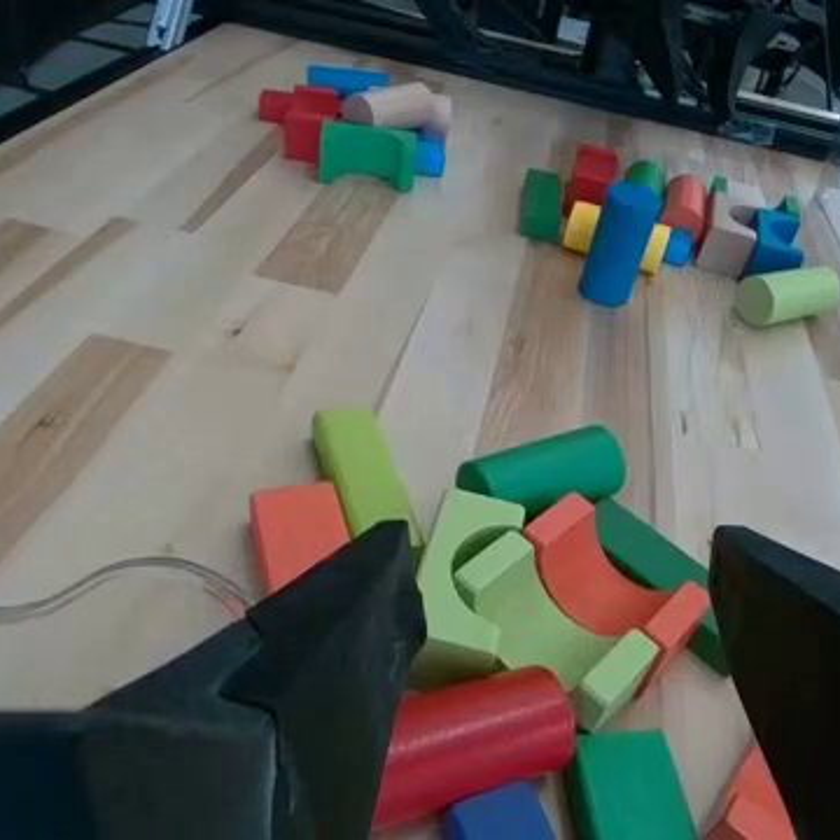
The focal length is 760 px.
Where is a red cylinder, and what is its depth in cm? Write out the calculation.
Location: (486, 733)
Edges: (447, 688), (481, 792)
Apparent size = √((481 − 447)² + (792 − 688)²) = 109 px
Physical size ≈ 2.8 cm
Depth = focal length × physical size / apparent size = 760 × 2.8 / 109 = 19.5 cm
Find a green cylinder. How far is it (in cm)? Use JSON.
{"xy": [563, 465], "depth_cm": 28.5}
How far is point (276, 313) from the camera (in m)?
0.368
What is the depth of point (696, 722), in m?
0.245
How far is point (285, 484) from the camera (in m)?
0.288
